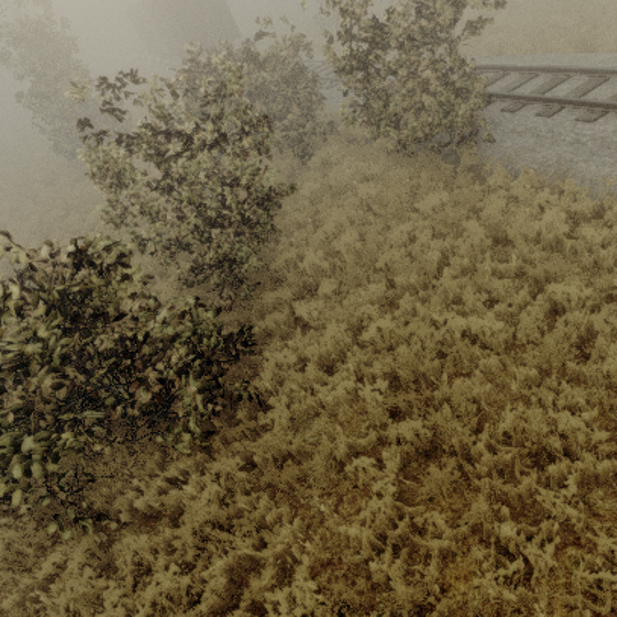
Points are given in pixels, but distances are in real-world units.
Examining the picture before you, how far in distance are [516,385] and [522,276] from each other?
93.8 inches

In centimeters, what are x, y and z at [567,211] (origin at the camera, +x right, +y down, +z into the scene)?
(450, -168, 779)

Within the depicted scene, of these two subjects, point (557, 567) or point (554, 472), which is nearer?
point (557, 567)

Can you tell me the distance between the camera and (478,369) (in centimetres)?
606

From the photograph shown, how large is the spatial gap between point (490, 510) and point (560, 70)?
1100 cm

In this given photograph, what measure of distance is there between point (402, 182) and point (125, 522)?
26.2ft

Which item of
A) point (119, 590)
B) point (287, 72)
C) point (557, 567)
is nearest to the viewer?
point (557, 567)

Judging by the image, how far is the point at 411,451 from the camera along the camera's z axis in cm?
570

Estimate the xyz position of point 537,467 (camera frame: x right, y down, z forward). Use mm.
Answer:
(2534, 1753, 5087)

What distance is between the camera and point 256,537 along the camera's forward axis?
5.73m

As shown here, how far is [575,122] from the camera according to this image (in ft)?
29.6

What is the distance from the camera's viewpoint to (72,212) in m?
18.8

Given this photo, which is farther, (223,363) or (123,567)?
(223,363)

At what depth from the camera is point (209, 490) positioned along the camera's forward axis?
6173mm

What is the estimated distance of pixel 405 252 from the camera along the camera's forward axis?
351 inches

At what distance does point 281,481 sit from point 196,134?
5288 mm

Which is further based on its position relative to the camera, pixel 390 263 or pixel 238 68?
pixel 390 263

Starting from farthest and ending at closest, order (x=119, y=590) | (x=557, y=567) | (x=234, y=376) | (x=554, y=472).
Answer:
(x=234, y=376) > (x=119, y=590) > (x=554, y=472) > (x=557, y=567)

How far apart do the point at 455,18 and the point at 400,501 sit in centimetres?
842

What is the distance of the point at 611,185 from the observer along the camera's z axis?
24.3 feet

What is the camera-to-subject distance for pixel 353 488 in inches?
233

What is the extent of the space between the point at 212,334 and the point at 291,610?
3358mm
